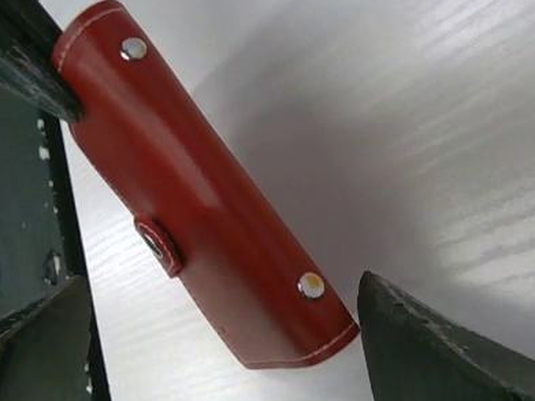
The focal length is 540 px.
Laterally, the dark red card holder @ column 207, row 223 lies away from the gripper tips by 0.4 cm left.
